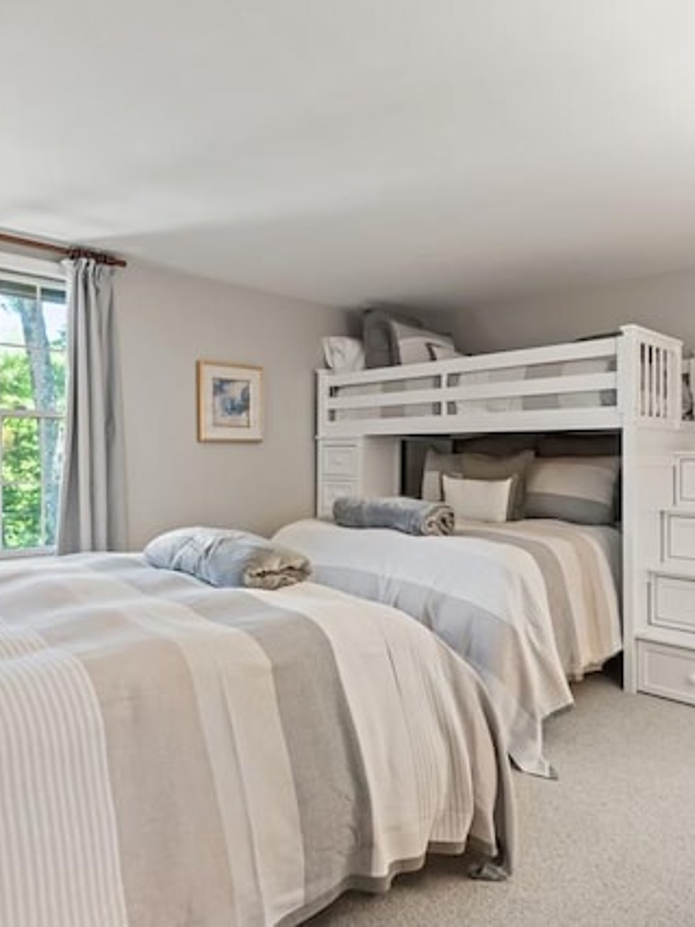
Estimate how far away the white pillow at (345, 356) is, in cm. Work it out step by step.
Endpoints: (322, 353), (365, 353)
Actual size ≈ 28.8 cm
Size in pixels = 365 − 322 = 43 px
Focal length ≈ 640 px
Distance from the camera = focal length × actual size / size in pixels = 640 × 28.8 / 43 = 428.7 cm
